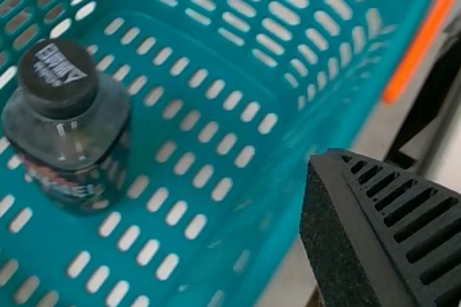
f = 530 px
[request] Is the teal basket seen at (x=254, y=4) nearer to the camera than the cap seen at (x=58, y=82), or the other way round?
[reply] the cap
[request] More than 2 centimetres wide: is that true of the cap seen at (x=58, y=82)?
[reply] yes
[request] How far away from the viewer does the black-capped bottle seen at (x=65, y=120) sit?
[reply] around 27 centimetres
